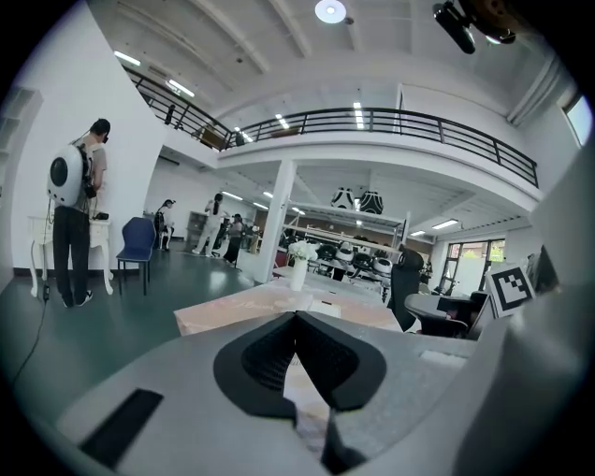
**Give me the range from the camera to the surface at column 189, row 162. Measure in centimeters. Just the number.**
353.9

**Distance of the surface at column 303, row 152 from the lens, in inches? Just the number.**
90.7

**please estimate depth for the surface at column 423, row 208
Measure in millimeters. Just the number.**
2928

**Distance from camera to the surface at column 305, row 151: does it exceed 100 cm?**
yes

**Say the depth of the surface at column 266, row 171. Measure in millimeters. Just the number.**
3374

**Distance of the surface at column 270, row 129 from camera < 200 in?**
yes

